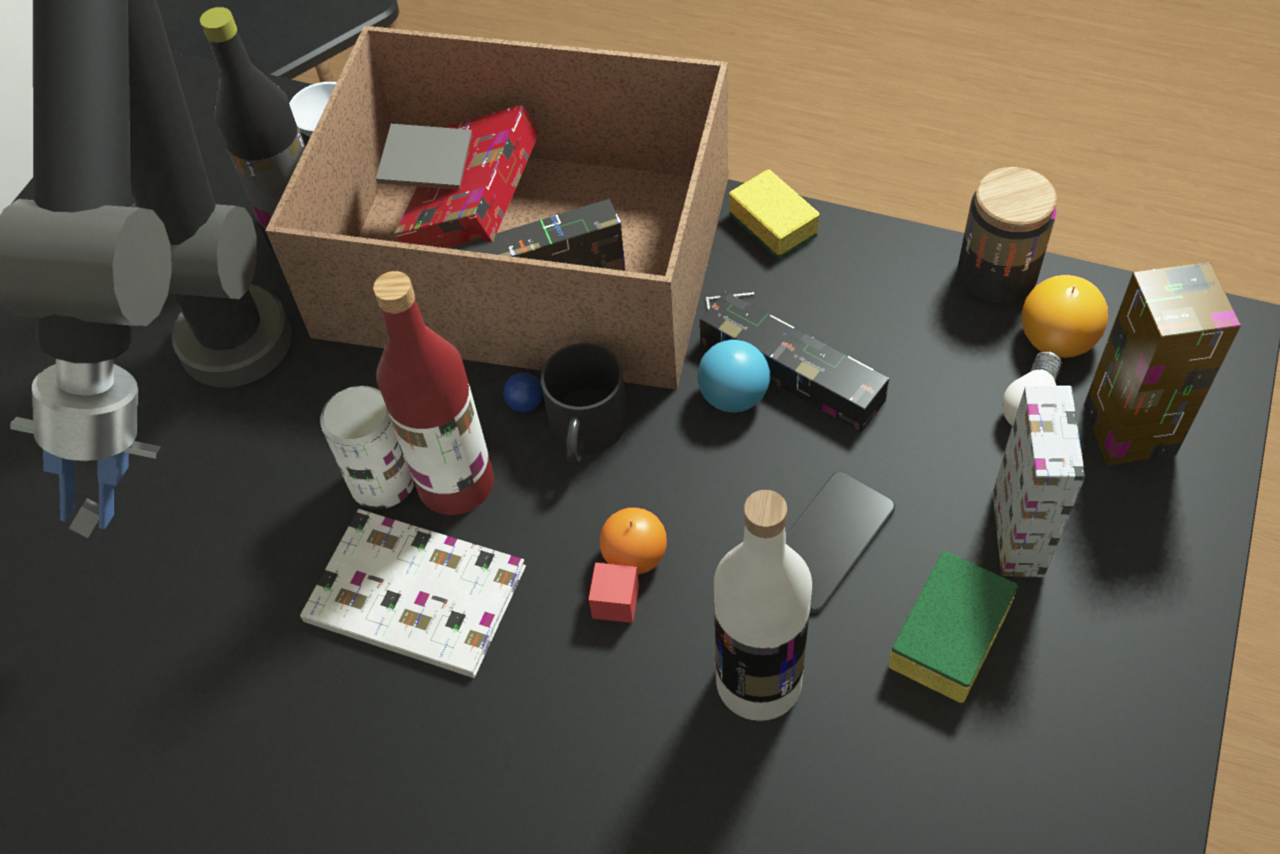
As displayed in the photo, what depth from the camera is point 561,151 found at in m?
1.56

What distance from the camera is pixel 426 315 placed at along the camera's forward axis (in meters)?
1.38

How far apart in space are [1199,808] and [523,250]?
2.643 ft

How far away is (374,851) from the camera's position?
1.14 metres

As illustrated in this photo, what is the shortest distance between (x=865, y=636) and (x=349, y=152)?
751mm

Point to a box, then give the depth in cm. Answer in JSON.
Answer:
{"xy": [799, 361], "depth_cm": 135.1}

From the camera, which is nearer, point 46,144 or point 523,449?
point 46,144

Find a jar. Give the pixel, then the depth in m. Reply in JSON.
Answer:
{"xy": [1006, 234], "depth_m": 1.341}

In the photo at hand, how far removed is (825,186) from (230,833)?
1.81m

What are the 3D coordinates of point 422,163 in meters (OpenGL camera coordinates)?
(-0.228, 0.276, -1.426)

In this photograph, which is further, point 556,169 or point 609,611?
point 556,169

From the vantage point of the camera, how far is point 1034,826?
1123 mm

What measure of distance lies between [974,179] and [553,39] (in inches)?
37.13

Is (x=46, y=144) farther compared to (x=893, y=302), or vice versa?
(x=893, y=302)

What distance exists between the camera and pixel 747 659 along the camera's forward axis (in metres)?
1.09

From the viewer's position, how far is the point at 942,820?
1.13 meters

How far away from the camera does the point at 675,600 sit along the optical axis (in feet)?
4.12

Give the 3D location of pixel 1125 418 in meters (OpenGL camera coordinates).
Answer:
(0.445, 0.008, -1.247)

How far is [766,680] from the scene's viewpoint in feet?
3.66
